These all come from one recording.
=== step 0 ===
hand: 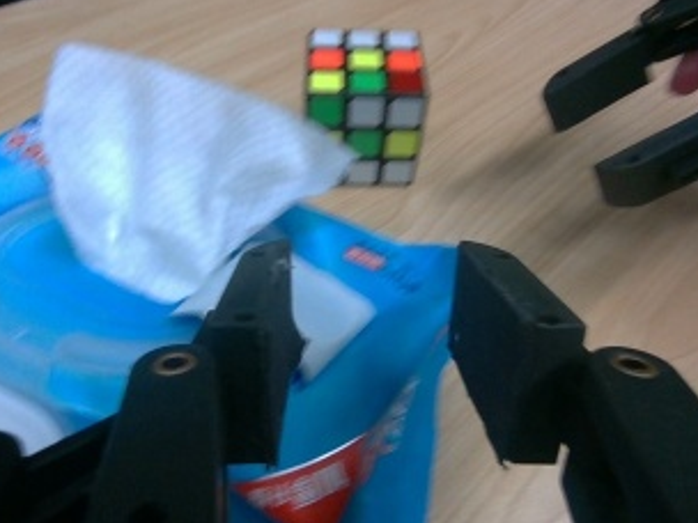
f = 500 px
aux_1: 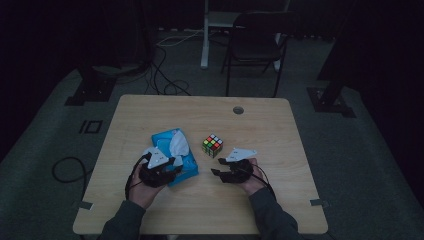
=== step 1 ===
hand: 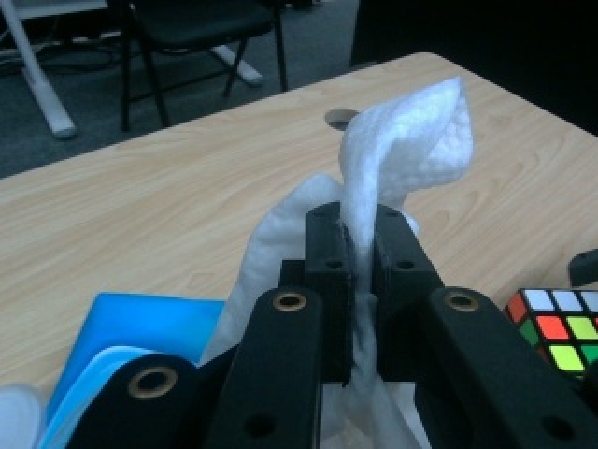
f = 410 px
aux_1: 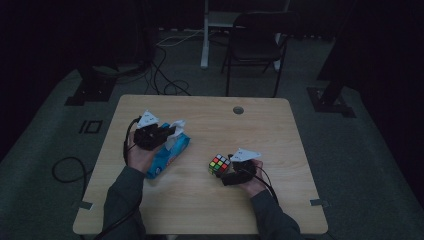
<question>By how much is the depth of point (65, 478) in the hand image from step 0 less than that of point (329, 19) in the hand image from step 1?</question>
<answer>206.9 centimeters</answer>
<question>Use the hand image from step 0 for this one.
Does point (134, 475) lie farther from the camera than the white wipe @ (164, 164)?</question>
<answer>No</answer>
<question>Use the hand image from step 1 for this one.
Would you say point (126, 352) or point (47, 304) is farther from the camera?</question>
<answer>Point (47, 304)</answer>
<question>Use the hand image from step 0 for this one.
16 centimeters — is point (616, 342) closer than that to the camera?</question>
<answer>No</answer>
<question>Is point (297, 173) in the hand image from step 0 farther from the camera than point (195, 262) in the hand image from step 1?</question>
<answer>No</answer>
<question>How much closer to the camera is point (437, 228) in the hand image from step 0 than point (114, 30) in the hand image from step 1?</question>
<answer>158.2 centimeters</answer>
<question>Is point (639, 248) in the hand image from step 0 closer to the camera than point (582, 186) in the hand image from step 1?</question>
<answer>Yes</answer>
